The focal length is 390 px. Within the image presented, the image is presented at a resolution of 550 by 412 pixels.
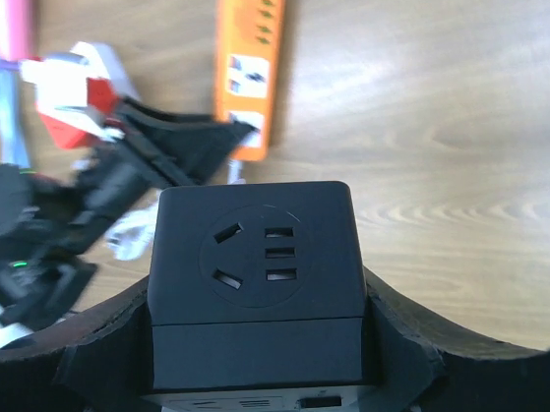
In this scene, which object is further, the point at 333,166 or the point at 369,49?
the point at 333,166

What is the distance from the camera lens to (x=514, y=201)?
325 millimetres

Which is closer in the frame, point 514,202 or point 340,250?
point 340,250

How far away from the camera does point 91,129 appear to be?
12.69 inches

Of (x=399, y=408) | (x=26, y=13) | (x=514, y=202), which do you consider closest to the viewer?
(x=399, y=408)

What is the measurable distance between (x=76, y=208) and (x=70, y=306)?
0.10 m

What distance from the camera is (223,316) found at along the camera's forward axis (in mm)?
99

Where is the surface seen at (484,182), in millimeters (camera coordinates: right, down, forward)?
(180, -20, 332)

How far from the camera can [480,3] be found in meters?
0.30

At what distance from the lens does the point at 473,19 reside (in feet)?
1.00

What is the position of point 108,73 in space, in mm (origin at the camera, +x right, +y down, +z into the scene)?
(-202, -161, 475)

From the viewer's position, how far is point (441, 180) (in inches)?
13.69

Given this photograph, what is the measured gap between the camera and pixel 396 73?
0.34 meters

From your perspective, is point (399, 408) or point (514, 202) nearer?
point (399, 408)

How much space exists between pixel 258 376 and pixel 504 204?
313mm

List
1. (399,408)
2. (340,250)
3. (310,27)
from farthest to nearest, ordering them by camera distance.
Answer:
(310,27), (340,250), (399,408)

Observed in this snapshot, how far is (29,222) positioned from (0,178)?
0.130ft

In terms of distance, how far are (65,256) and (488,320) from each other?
1.304 ft

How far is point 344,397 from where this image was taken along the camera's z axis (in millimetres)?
101

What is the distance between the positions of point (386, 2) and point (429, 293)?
0.27 m

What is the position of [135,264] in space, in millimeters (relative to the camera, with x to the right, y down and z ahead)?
(-210, 88, 583)

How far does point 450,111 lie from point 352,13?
0.396 feet

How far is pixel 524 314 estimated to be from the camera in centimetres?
34.6
